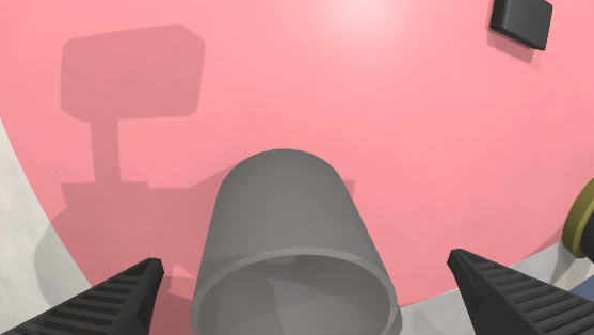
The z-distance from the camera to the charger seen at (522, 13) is 14.7 cm.
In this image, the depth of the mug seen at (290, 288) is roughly 19.0 cm.
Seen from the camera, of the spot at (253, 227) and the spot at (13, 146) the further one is the spot at (13, 146).
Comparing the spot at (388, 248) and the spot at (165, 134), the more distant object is the spot at (388, 248).
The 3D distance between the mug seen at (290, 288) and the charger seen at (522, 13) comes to 21.8 cm.
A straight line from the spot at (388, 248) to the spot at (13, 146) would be 27.2 cm long.
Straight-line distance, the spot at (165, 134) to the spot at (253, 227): 9.0 cm.
